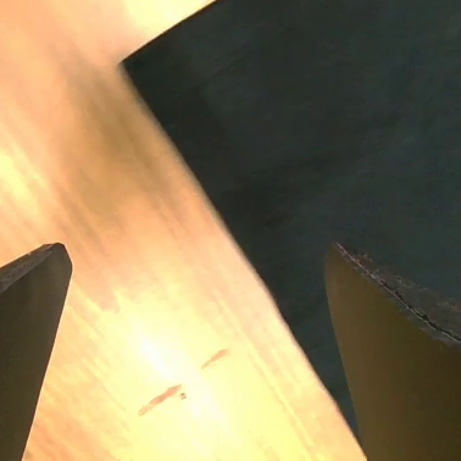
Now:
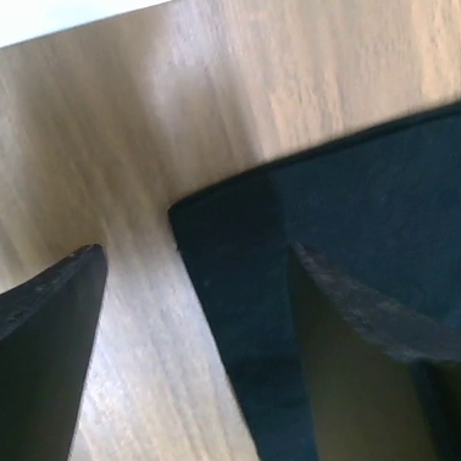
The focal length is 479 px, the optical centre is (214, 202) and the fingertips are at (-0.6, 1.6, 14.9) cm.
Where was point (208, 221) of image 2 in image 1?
[161, 71]
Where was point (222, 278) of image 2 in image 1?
[186, 120]
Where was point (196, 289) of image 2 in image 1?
[168, 132]
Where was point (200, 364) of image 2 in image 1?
[189, 203]
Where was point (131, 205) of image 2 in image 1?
[95, 70]
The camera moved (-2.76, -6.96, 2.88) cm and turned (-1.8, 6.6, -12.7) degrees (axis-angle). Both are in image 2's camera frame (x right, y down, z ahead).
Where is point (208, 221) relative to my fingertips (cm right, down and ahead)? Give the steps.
Match in image 1: (161, 71)
Lens distortion: small
Without the rotation = (161, 71) rotated by (1.8, -6.6, 12.7) degrees = (137, 38)
Shift in y = 38 − 221 = -183 px
Pixels from centre = 38 − 202 = -164 px
Depth = (focal length × move down − pixels from centre × move ahead) / shift = (479 × (-6.96) − (-164) × 2.88) / (-183) = (-3333.84 − (-472.32)) / (-183) = -2861.52 / (-183) = 15.6 cm
Right of the camera = (x − centre x) × depth / focal length = (208 − 214) × 15.6 / 479 = -0.2 cm
Down from the camera = (y − centre y) × depth / focal length = (221 − 202) × 15.6 / 479 = 0.6 cm
From the fingertips = (right, down, depth) − fingertips = (-0.2, 0.6, 15.6) − (-0.6, 1.6, 14.9) = (0.4, -1.0, 0.7) cm
Between the fingers? maybe
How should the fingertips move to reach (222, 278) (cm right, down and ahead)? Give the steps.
Match in image 1: (186, 120)
Lens distortion: small
Without the rotation = (186, 120) rotated by (1.8, -6.6, 12.7) degrees = (151, 93)
Shift in y = 93 − 278 = -185 px
Pixels from centre = 93 − 202 = -109 px
Depth = (focal length × move down − pixels from centre × move ahead) / shift = (479 × (-6.96) − (-109) × 2.88) / (-185) = (-3333.84 − (-313.92)) / (-185) = -3019.92 / (-185) = 16.3 cm
Right of the camera = (x − centre x) × depth / focal length = (222 − 214) × 16.3 / 479 = 0.3 cm
Down from the camera = (y − centre y) × depth / focal length = (278 − 202) × 16.3 / 479 = 2.6 cm
From the fingertips = (right, down, depth) − fingertips = (0.3, 2.6, 16.3) − (-0.6, 1.6, 14.9) = (0.9, 1.0, 1.4) cm
Between the fingers? maybe
